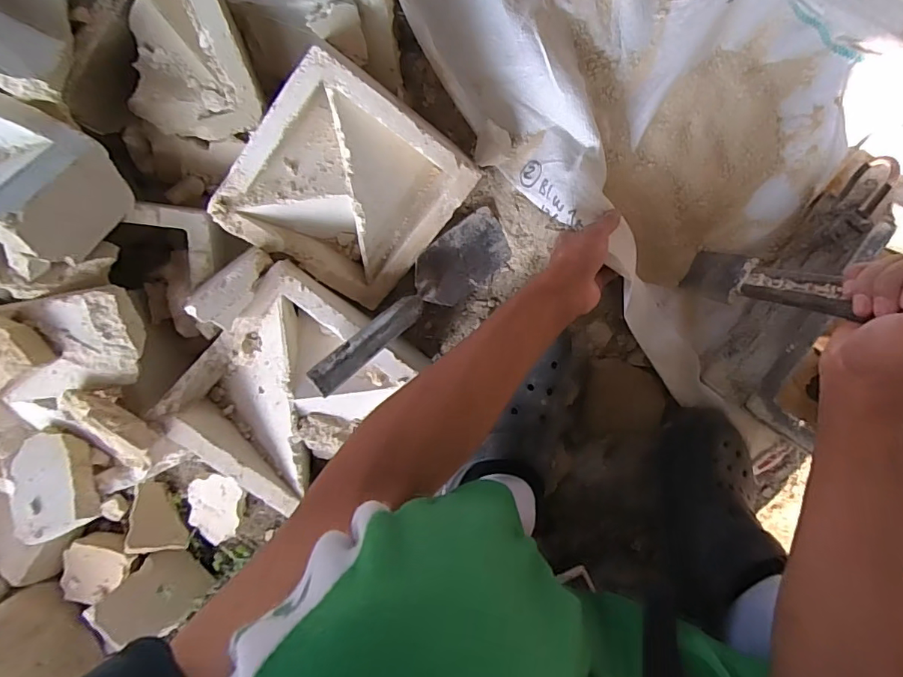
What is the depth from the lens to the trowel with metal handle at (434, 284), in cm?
52.2
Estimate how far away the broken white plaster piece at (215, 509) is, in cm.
58.0
